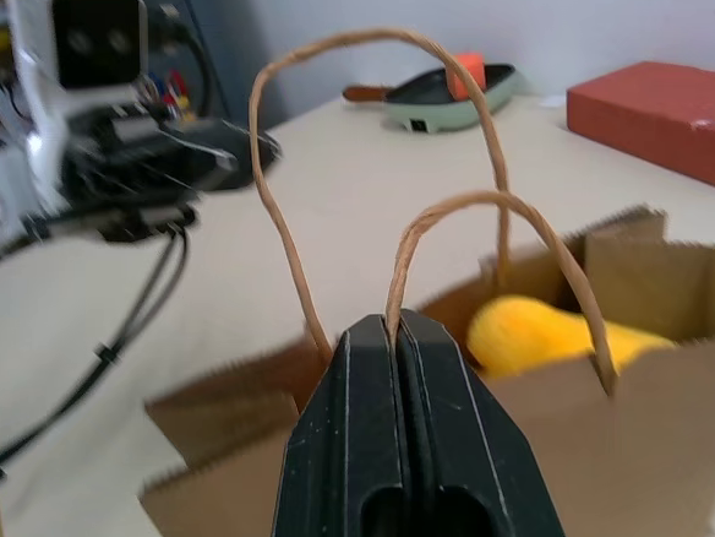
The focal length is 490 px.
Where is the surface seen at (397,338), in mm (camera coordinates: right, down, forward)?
(7, 12, 83)

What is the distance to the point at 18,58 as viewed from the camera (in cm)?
20.0

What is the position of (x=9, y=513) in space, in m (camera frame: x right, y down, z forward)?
(-0.230, 0.161, 0.310)

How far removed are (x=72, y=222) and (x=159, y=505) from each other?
132 mm

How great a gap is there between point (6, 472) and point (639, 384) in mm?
400

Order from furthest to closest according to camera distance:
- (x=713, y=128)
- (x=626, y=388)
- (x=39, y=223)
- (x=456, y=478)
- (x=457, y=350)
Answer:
(x=713, y=128), (x=39, y=223), (x=626, y=388), (x=457, y=350), (x=456, y=478)

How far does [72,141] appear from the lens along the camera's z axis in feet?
0.67

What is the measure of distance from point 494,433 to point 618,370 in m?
0.08

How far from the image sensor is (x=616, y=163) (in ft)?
1.61

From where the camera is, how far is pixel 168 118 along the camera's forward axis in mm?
219

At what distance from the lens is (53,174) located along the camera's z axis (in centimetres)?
20.8

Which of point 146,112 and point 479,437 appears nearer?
point 479,437

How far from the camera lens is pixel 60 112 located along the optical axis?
8.02 inches

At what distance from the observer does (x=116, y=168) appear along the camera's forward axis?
0.657 feet

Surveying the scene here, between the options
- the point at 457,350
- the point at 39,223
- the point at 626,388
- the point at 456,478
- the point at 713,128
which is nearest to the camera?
the point at 456,478

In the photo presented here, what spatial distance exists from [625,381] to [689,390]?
0.02 meters

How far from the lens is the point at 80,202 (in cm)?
20.6

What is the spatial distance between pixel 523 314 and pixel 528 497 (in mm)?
151

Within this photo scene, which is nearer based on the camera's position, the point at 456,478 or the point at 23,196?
the point at 456,478

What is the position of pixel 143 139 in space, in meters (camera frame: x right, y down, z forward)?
(-0.092, -0.055, 0.206)

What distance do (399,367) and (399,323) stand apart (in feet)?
0.04

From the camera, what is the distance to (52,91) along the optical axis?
200 millimetres

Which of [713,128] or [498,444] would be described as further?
[713,128]
